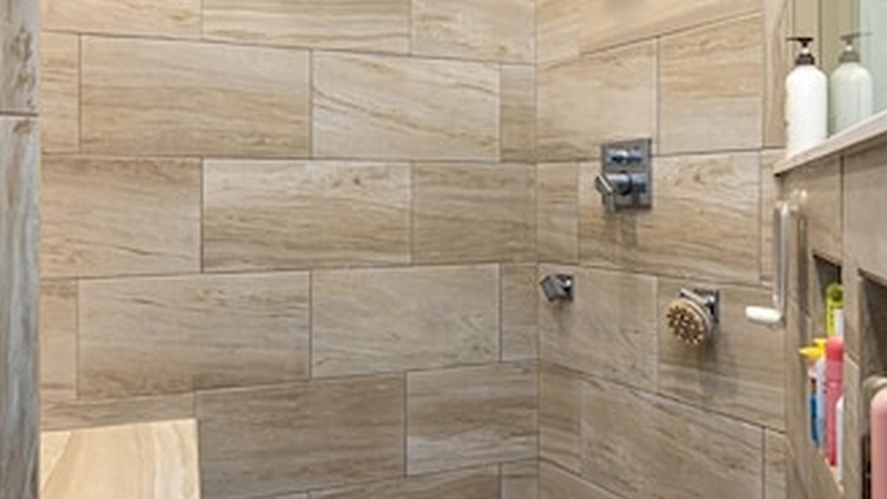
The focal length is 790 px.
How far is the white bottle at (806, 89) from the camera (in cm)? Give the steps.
Endpoints: (806, 36), (806, 151)
Real span ≈ 21.6 cm
Apparent span = 151 - 36 = 115 px
Depth = focal length * real span / apparent span = 790 * 21.6 / 115 = 148.4 cm
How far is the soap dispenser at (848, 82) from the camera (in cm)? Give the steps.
Endpoints: (851, 33), (851, 128)
Real span ≈ 17.0 cm
Apparent span = 128 - 33 = 95 px
Depth = focal length * real span / apparent span = 790 * 17.0 / 95 = 141.4 cm
